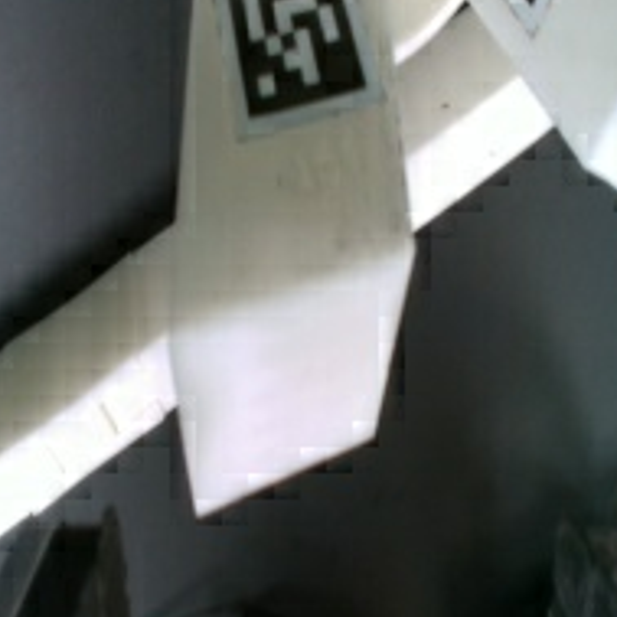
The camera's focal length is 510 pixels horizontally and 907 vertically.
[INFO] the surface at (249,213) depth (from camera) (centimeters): 7.4
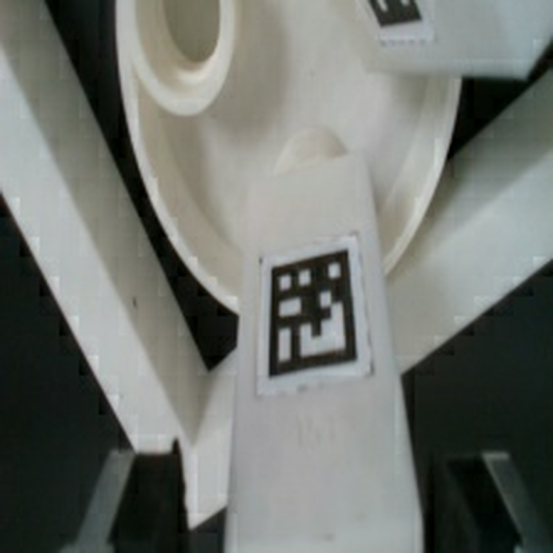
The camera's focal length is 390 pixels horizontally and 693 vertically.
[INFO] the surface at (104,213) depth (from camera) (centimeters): 13.8
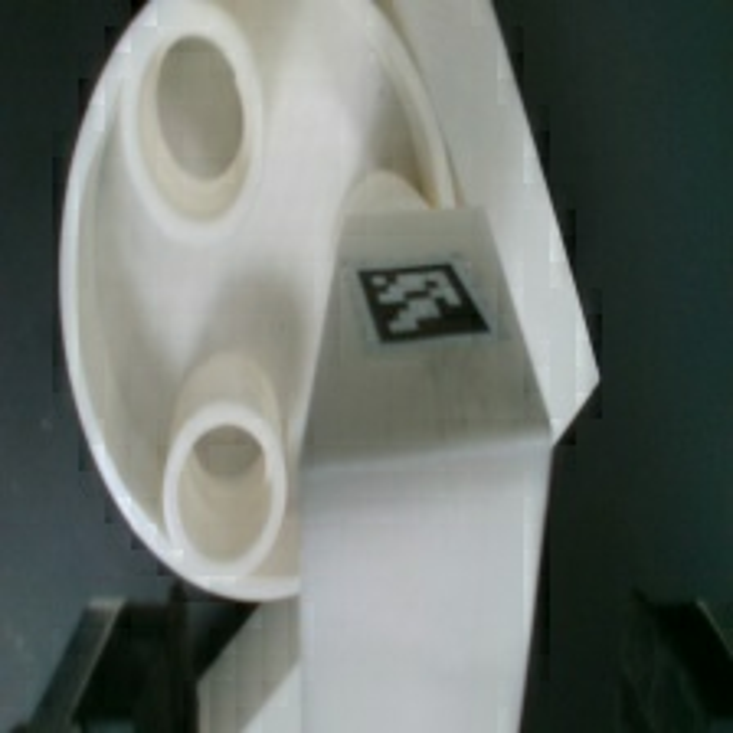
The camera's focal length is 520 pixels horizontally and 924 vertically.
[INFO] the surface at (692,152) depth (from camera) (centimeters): 18.9
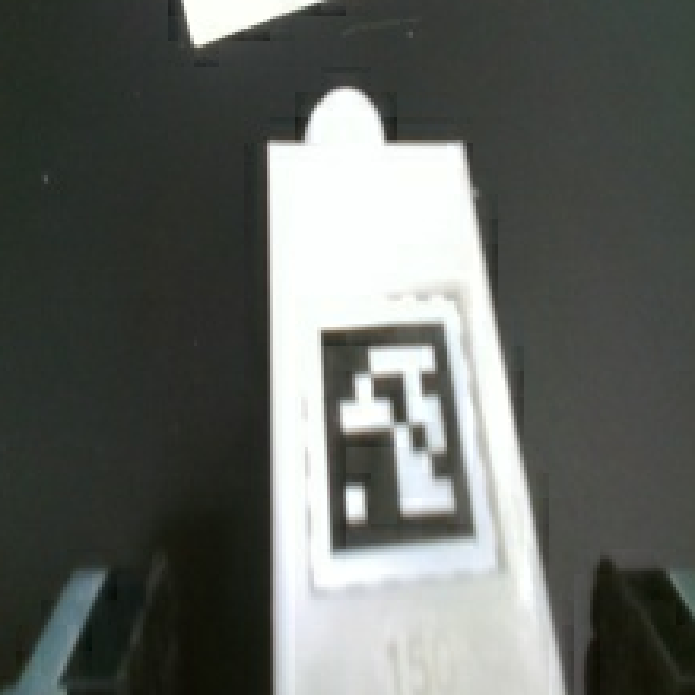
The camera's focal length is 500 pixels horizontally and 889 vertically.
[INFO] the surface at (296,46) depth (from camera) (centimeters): 14.7
